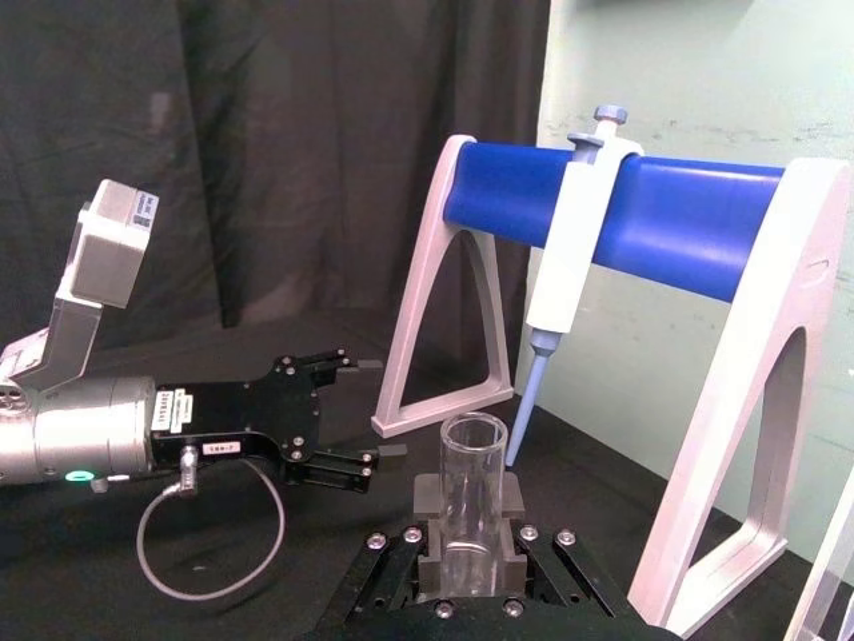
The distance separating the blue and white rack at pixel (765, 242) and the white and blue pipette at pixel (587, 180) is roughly 9.9 cm.
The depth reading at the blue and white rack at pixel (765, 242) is 24.6 cm.
